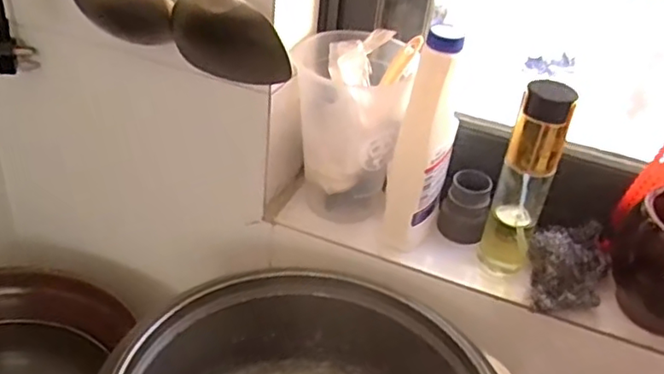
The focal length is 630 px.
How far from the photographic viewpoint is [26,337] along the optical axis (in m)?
0.654

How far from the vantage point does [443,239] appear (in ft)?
2.056

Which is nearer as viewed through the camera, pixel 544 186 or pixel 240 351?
pixel 544 186

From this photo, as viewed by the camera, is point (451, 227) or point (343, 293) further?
point (451, 227)

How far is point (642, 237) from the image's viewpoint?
506mm

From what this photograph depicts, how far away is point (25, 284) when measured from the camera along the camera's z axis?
0.666 meters

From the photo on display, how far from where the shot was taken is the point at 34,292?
66.7 cm

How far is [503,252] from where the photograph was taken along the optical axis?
59.0 cm

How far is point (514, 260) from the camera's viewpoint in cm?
58.3

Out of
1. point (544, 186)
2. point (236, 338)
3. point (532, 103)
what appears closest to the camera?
point (532, 103)

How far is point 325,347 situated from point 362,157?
18.6 cm

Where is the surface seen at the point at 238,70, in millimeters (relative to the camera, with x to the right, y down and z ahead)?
(-80, -100, 537)

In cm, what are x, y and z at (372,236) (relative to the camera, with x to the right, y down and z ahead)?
(3.9, 4.8, 61.0)

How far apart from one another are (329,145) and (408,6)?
166mm

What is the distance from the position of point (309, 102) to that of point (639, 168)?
0.980 ft

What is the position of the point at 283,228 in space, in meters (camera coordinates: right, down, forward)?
(-0.048, 0.041, 0.620)

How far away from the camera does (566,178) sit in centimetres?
62.2

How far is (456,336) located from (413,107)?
0.633ft

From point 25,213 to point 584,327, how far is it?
2.074 feet

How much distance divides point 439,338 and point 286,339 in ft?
0.499

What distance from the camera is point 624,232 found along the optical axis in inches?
20.75

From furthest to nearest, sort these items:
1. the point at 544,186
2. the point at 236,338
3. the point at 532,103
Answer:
the point at 236,338 → the point at 544,186 → the point at 532,103

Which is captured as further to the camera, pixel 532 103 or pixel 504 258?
pixel 504 258
